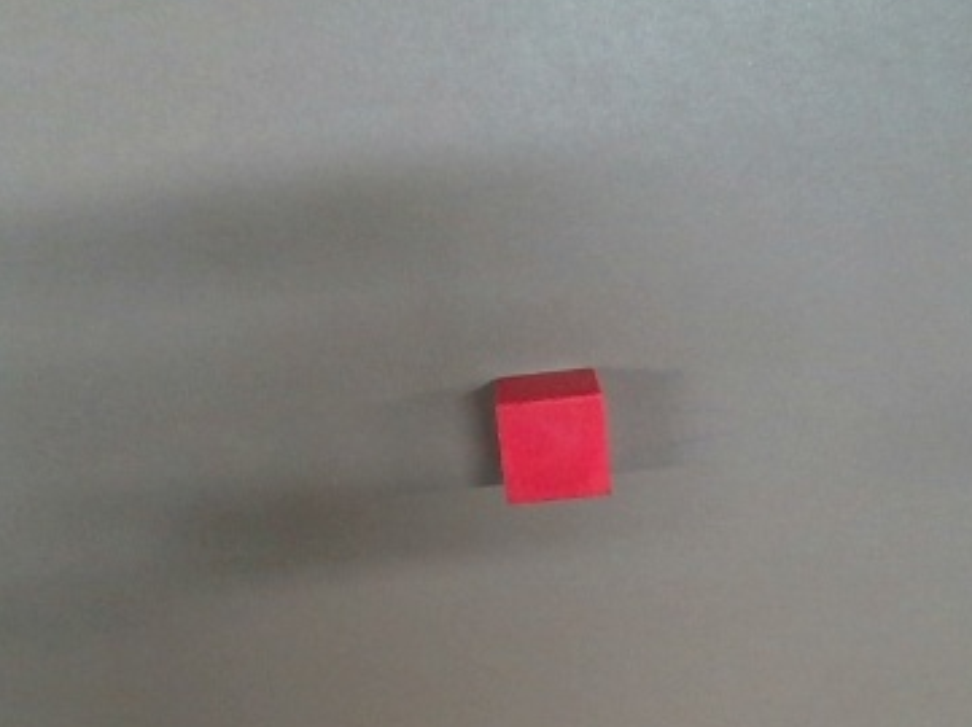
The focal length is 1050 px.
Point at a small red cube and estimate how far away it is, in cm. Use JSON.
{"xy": [556, 451], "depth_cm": 34.3}
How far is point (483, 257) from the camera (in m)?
0.355
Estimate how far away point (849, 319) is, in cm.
35.9
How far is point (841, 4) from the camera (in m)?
0.325
